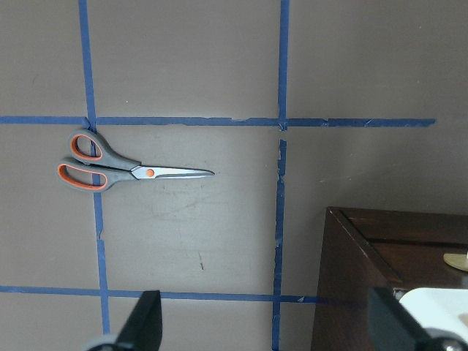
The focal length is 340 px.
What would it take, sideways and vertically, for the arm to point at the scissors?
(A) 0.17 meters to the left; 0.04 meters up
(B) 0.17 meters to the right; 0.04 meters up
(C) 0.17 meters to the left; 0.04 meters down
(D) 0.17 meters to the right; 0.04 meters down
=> (A) 0.17 meters to the left; 0.04 meters up
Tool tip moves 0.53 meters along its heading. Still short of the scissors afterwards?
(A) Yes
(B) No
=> (B) No
